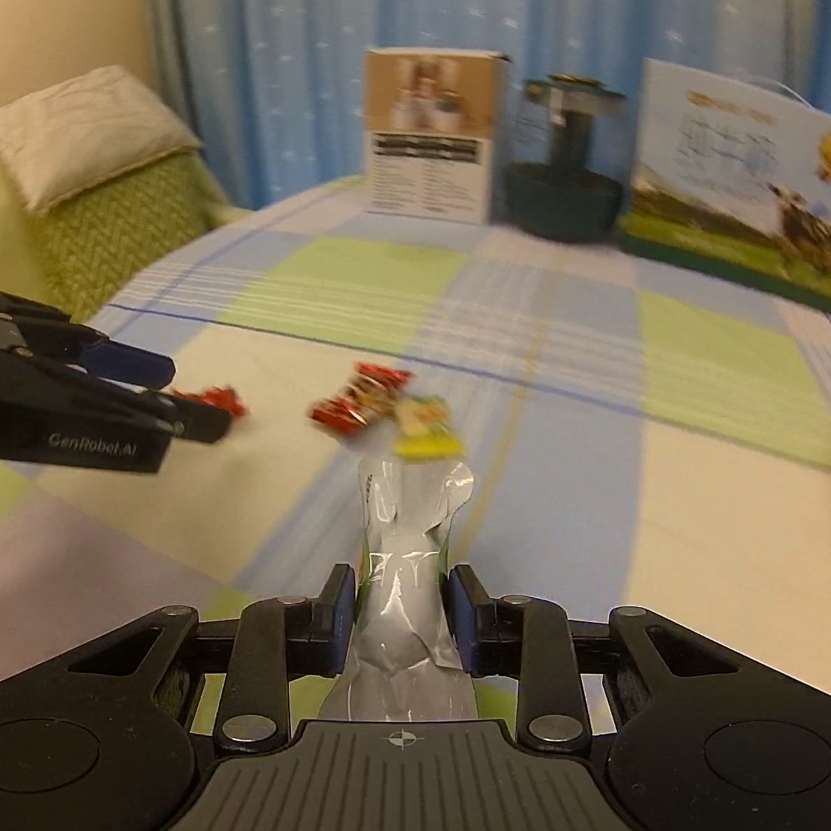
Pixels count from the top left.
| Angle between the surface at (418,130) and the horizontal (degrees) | 87 |
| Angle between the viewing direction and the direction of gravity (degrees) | 51 |
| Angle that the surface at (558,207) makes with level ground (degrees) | 83 |
